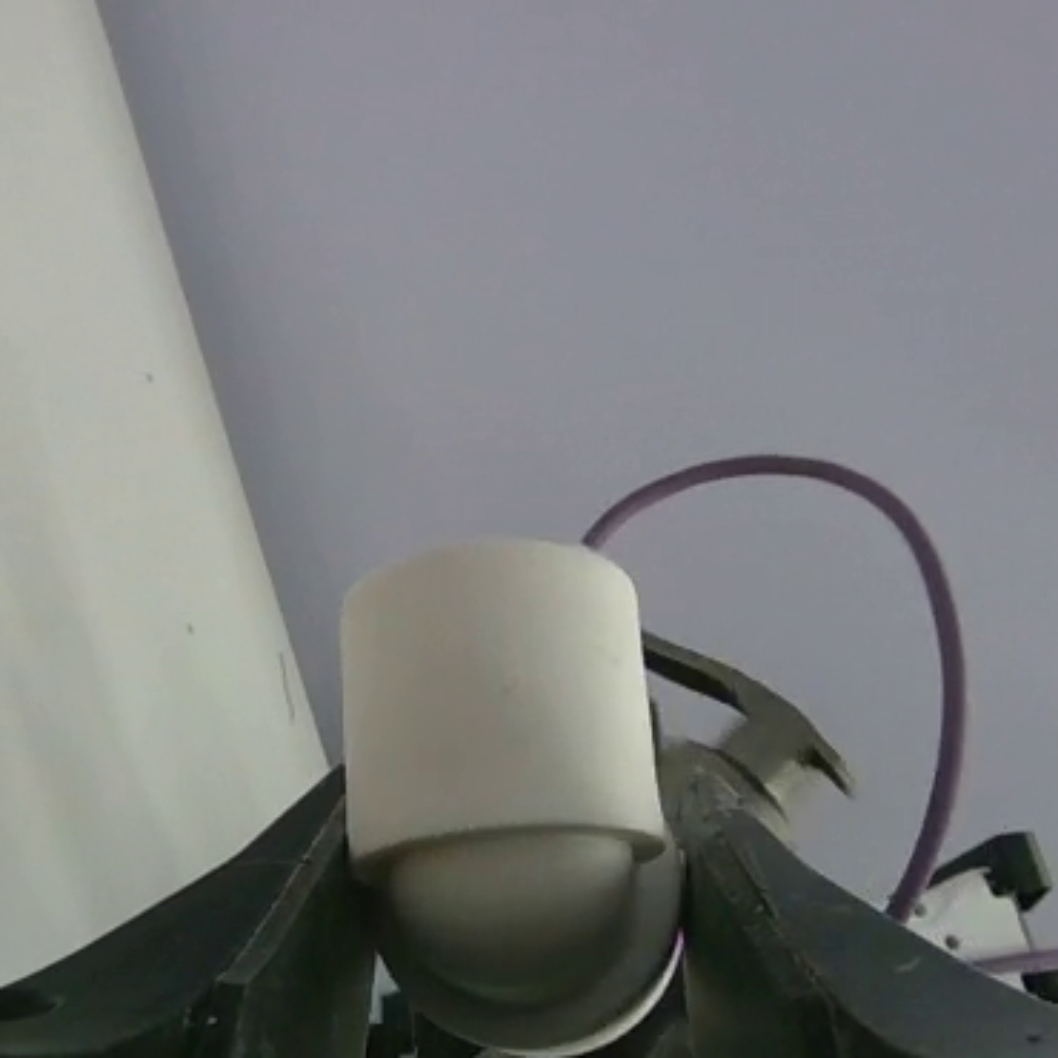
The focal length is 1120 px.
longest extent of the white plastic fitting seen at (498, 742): 2.4 inches
